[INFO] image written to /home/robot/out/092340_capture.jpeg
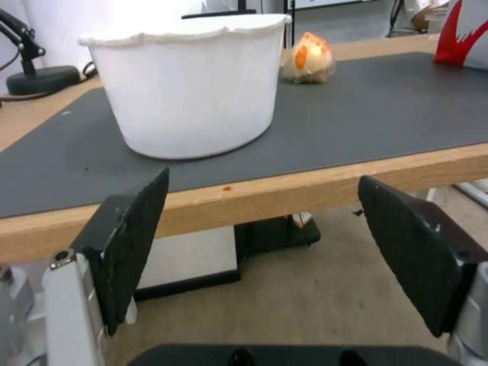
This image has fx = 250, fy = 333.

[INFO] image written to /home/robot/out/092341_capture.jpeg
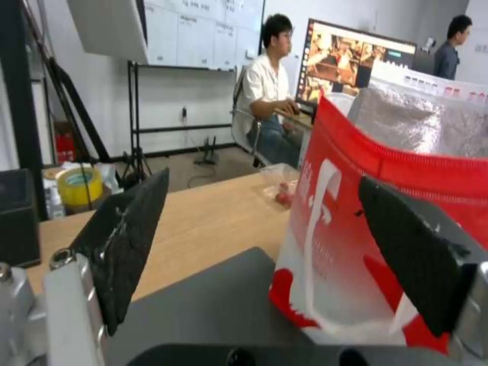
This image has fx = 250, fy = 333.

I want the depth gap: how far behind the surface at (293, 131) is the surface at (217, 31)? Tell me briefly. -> 99.4 cm.
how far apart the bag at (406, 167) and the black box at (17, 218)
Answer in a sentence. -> My estimate is 53.5 cm.
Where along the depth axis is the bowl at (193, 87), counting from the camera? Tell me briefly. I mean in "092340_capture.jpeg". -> Depth: 22.5 cm.
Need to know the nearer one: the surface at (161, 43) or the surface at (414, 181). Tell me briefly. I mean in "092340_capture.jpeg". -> Should be the surface at (161, 43).
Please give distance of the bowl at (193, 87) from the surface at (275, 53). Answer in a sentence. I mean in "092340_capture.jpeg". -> The distance is about 9.5 cm.
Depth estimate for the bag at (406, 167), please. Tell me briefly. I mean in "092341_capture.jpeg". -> Somewhere near 20.2 cm.
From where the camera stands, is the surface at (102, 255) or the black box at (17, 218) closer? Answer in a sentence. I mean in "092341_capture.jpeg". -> The nearer one is the surface at (102, 255).
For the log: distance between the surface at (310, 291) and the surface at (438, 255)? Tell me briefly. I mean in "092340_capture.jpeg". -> Just about 109.7 cm.
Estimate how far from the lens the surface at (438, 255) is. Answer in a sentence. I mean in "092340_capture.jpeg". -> The depth is 8.0 cm.
